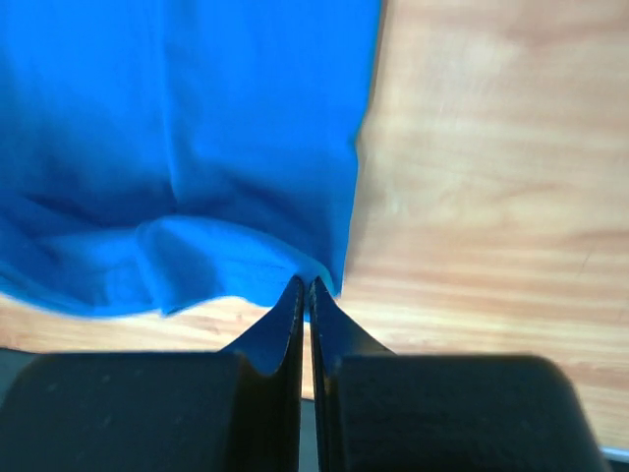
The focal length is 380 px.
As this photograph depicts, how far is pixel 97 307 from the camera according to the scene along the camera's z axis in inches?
8.96

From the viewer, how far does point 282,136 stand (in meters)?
0.179

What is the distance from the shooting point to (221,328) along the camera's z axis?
0.263 meters

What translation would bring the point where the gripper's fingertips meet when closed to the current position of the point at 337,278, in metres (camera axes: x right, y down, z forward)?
(0.016, 0.005, 0.065)

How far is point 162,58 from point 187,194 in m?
0.065

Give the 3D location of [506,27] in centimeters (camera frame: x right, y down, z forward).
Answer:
(7.8, -8.2, 14.9)

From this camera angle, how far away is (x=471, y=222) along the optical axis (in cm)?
19.4

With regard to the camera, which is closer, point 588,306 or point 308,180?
point 308,180

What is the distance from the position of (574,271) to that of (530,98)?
9.8cm

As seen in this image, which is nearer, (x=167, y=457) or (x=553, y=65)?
(x=167, y=457)

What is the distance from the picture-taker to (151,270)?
0.628ft

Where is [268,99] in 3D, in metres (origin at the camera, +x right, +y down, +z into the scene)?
(-0.019, -0.061, 0.172)

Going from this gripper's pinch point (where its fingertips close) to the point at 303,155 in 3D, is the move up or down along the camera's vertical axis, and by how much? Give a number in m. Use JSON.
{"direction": "up", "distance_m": 0.058}

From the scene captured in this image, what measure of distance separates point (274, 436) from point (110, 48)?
185 millimetres

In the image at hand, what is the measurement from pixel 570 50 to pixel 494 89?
30 mm

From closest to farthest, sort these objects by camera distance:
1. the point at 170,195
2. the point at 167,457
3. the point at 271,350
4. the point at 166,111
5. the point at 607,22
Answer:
the point at 167,457
the point at 271,350
the point at 607,22
the point at 166,111
the point at 170,195

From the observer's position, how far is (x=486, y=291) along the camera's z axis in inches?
8.41

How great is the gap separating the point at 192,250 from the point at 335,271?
77 millimetres

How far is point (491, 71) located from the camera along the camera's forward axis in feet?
0.519

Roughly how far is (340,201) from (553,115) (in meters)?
0.101

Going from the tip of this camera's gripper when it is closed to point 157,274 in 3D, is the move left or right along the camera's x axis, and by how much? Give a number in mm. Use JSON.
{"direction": "left", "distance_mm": 76}

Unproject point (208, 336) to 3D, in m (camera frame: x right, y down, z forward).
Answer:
(-0.072, 0.073, 0.269)

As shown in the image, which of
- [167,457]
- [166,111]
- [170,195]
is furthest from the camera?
[170,195]

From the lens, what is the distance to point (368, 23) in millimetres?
151

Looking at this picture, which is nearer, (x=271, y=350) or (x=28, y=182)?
(x=271, y=350)

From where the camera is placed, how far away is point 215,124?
181 mm

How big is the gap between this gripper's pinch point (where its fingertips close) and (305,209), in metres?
0.056
